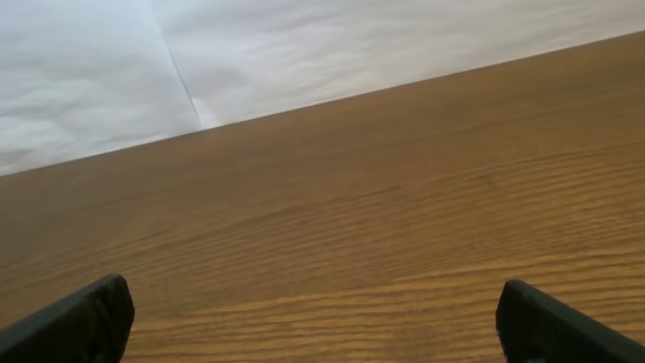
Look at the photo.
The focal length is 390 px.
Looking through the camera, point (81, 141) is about 0.67 meters away.
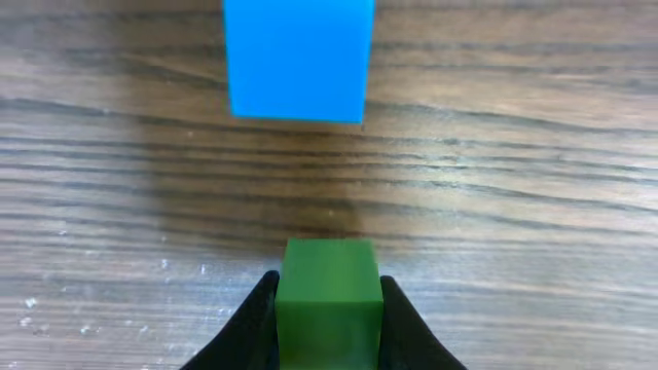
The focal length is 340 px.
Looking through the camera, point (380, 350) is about 0.08 meters away.
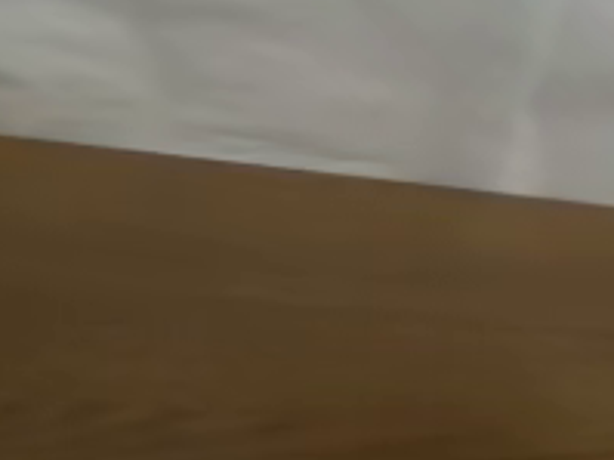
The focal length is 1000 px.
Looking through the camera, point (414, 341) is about 0.49 meters away.
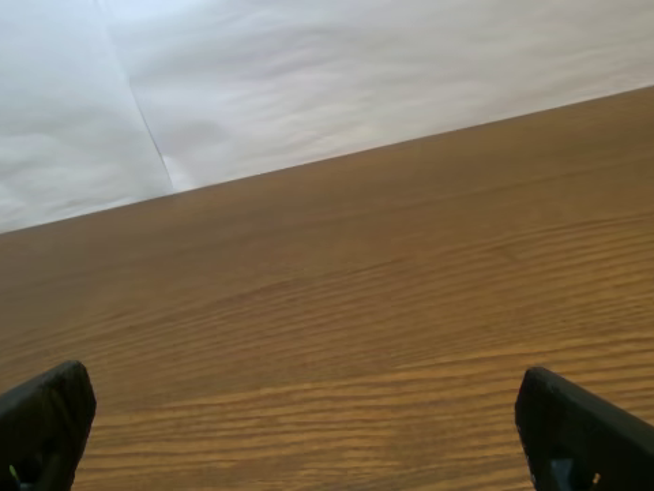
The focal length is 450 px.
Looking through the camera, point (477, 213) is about 0.45 meters away.
